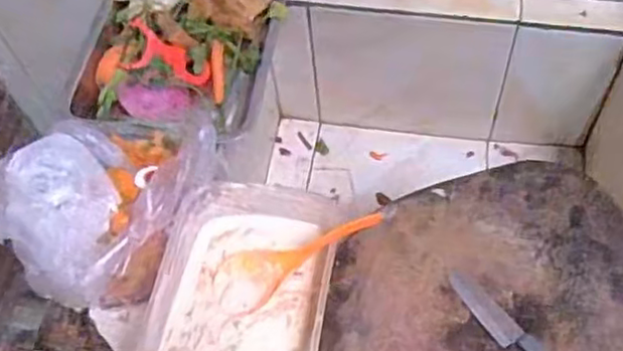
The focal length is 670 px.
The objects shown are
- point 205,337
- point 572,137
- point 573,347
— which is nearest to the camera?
point 573,347

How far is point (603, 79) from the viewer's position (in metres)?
0.99

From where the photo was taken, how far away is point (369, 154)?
3.723ft

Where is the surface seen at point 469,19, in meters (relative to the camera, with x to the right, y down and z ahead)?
(0.230, -0.226, 0.965)

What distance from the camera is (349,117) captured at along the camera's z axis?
1155 millimetres

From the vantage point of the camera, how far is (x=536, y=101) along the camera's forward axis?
104.4cm

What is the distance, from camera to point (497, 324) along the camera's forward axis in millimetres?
639

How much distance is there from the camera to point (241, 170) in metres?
1.10

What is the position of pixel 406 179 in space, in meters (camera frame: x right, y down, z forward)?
(0.158, 0.007, 1.106)

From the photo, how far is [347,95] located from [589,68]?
1.272ft

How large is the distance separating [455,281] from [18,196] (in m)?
0.45

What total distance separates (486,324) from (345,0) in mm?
529

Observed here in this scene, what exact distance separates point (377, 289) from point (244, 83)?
354mm

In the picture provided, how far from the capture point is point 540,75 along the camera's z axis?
3.287ft

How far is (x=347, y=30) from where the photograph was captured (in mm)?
1080

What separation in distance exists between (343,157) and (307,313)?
1.583 feet

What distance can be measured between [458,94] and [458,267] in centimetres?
50.2

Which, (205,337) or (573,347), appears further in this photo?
(205,337)

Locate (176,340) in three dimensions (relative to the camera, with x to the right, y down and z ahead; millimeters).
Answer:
(-136, 168, 688)

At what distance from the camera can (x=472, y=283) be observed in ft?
2.19

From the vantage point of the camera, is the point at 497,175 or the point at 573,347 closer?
the point at 573,347

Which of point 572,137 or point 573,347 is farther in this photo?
point 572,137

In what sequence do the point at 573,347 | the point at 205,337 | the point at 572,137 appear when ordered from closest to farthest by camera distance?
1. the point at 573,347
2. the point at 205,337
3. the point at 572,137
